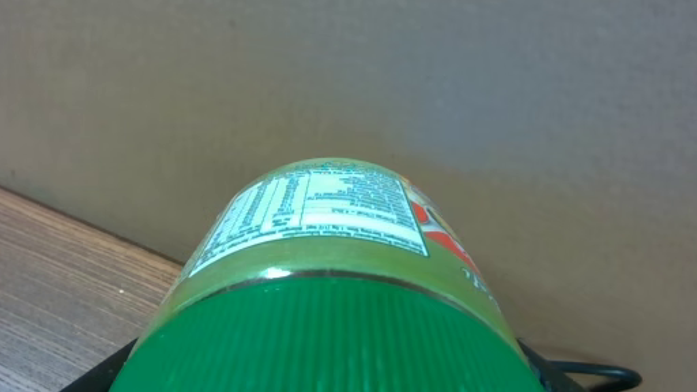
So which is further, the spot at pixel x=424, y=82 or the spot at pixel x=116, y=372?
The spot at pixel x=424, y=82

What is the depth value of the spot at pixel x=609, y=332? Report lengths in cm. Write numbers in words.
Twenty-two centimetres

Which is nearer in depth, the spot at pixel x=640, y=76 or the spot at pixel x=550, y=161?
The spot at pixel x=640, y=76

how far away is the spot at pixel x=516, y=23 from the camera in this shot
Report lengths in cm. Write numbers in words.
Sixteen centimetres

Give me the depth of the spot at pixel x=607, y=53. Report lengths in cm. Write numbers in words.
Fifteen centimetres

